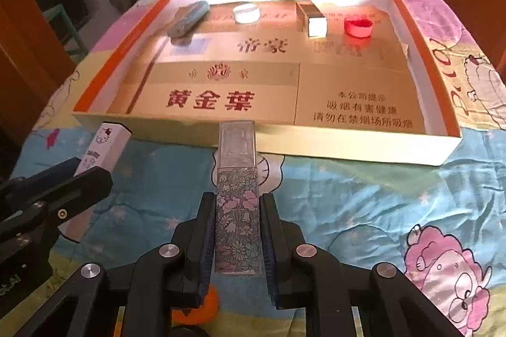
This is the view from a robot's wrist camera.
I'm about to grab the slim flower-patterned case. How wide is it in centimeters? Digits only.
2.0

